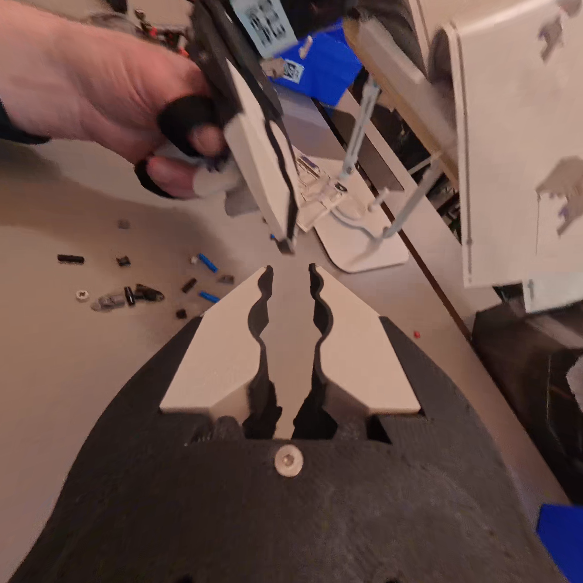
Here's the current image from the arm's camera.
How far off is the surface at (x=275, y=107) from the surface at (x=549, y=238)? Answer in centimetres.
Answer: My estimate is 23 centimetres.
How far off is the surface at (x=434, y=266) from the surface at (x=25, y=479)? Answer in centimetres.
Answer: My estimate is 52 centimetres.
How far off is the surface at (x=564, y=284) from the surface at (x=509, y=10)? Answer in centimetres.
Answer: My estimate is 21 centimetres.
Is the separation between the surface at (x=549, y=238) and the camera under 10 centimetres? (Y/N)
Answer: N
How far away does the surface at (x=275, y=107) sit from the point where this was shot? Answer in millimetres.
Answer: Looks like 181 millimetres.
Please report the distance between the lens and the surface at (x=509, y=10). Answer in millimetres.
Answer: Roughly 170 millimetres from the viewpoint.
